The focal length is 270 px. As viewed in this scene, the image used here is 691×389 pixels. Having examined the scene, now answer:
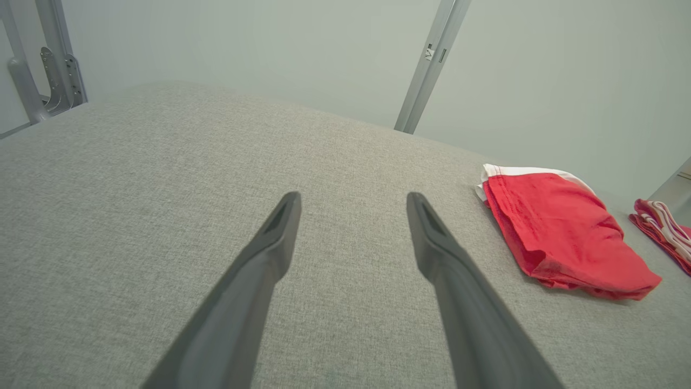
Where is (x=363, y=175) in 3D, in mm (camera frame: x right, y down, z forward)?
(18, -10, 318)

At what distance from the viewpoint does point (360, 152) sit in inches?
14.39

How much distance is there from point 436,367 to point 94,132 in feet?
1.310

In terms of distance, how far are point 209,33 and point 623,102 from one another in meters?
1.200

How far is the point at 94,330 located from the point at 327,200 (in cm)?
19.2

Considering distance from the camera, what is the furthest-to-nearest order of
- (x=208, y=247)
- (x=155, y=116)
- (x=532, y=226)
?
1. (x=155, y=116)
2. (x=532, y=226)
3. (x=208, y=247)

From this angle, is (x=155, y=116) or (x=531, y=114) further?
(x=531, y=114)

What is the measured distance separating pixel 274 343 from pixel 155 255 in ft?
0.348

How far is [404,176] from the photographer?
1.113ft

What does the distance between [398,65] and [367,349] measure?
0.709 meters

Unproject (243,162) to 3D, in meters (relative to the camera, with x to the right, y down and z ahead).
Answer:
(-0.114, -0.023, 0.284)

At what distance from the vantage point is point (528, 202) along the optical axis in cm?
29.4

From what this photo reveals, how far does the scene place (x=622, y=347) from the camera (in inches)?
8.60

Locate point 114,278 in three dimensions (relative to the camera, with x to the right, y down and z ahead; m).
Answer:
(-0.154, 0.063, 0.165)

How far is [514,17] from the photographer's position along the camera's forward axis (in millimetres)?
649

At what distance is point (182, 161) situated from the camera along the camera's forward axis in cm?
26.3

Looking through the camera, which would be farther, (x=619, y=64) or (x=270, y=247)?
(x=619, y=64)

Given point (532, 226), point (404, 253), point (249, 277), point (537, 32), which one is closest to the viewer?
point (249, 277)

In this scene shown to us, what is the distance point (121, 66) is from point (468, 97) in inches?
40.51

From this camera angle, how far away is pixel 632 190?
35.09 inches

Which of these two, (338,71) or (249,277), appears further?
(338,71)

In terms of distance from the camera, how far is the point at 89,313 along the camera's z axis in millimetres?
147

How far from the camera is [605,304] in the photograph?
25.0cm
